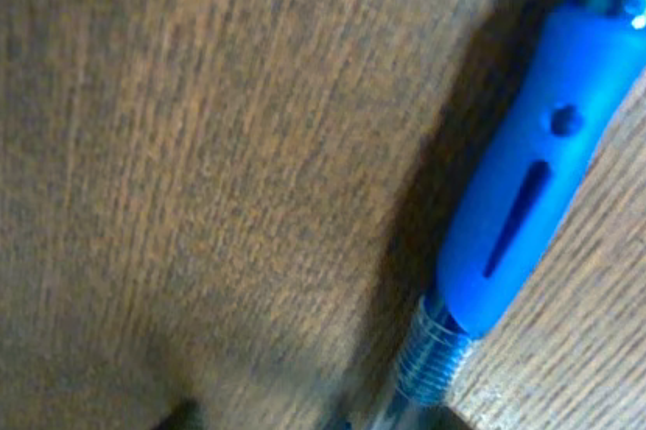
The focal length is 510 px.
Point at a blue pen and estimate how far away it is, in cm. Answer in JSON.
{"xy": [598, 41], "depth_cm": 5.1}
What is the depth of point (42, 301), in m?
0.081
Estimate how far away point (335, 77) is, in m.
0.062
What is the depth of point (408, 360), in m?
0.078
